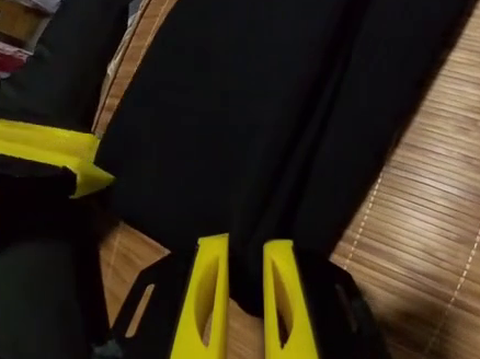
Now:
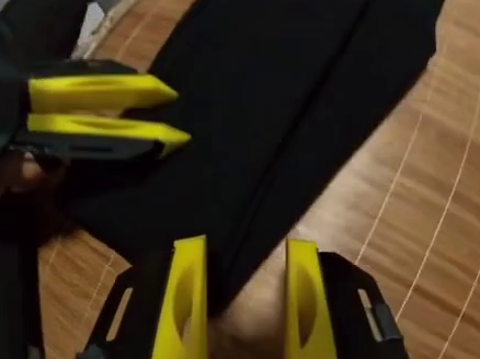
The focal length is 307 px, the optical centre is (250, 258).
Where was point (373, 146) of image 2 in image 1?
[470, 40]
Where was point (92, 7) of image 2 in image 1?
[131, 6]
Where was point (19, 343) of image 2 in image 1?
[79, 353]
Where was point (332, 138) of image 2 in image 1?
[411, 32]
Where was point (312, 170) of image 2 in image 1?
[394, 79]
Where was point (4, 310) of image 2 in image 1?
[62, 318]
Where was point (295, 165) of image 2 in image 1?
[367, 78]
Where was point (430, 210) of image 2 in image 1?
out of view
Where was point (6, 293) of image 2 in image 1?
[62, 301]
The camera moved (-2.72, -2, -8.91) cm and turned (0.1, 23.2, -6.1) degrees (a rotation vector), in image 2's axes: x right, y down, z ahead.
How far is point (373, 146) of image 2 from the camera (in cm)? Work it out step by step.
Same point in image 1: (470, 40)
Lens distortion: too large to triangulate
Estimated depth: about 27.7 cm
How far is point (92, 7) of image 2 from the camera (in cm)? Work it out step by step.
Same point in image 1: (131, 6)
Lens distortion: too large to triangulate
Estimated depth: about 39.9 cm
